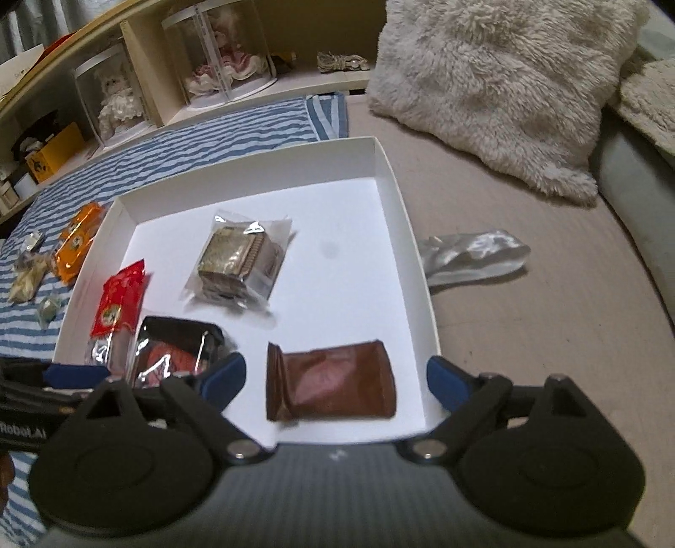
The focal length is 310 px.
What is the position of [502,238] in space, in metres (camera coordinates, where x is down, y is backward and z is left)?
(-0.045, -0.265, -0.156)

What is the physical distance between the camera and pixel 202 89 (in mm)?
484

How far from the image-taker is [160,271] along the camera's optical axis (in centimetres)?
29.1

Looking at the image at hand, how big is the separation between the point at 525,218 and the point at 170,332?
1.189 feet

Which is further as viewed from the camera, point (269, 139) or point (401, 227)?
point (269, 139)

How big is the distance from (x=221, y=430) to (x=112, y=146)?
72.7cm

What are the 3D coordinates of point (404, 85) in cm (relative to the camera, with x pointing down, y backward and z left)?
(-26.7, -34.7, -8.8)

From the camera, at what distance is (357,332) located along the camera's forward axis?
23.4cm

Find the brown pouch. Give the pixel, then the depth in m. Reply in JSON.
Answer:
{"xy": [331, 384], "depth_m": 0.201}

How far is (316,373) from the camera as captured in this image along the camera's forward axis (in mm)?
205

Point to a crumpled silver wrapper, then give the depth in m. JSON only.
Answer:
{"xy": [473, 257], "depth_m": 0.262}

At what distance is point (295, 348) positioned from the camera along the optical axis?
9.09 inches

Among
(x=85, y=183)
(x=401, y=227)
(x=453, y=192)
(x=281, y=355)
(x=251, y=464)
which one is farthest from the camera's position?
(x=85, y=183)

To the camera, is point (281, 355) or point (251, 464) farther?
point (281, 355)

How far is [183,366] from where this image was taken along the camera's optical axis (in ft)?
0.65

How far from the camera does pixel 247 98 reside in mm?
481

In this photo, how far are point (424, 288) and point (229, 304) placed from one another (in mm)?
156

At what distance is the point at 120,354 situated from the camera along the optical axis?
227 millimetres

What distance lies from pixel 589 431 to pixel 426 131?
41.6 cm
